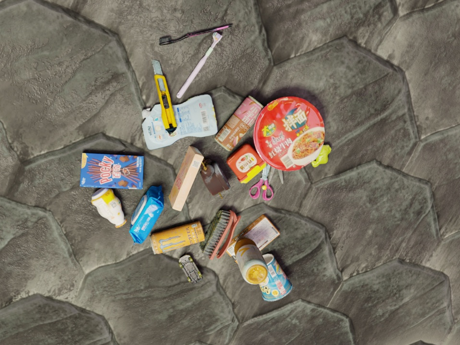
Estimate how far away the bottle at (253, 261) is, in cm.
116.4
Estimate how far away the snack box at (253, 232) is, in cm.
127.5
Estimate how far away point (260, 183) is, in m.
1.222
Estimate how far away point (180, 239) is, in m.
1.185
